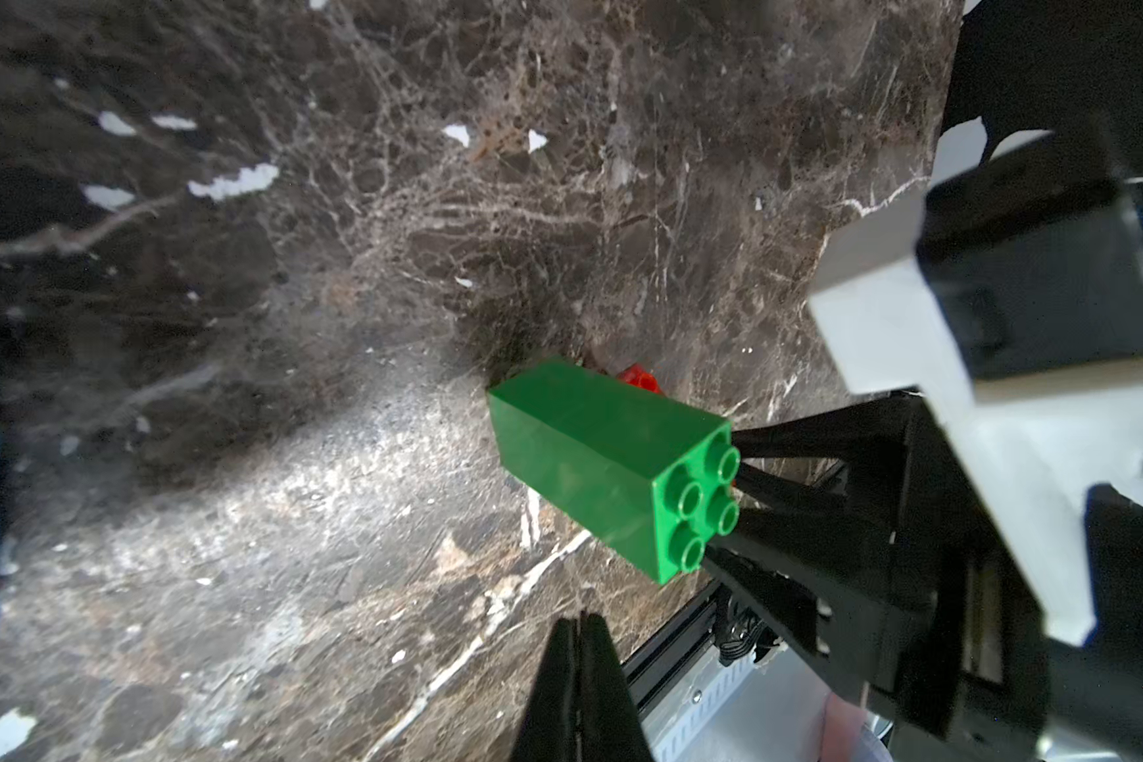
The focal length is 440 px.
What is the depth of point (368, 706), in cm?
15.5
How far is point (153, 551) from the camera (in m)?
0.11
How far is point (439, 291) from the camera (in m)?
0.14
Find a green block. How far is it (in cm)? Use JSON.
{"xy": [634, 462], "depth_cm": 10.9}
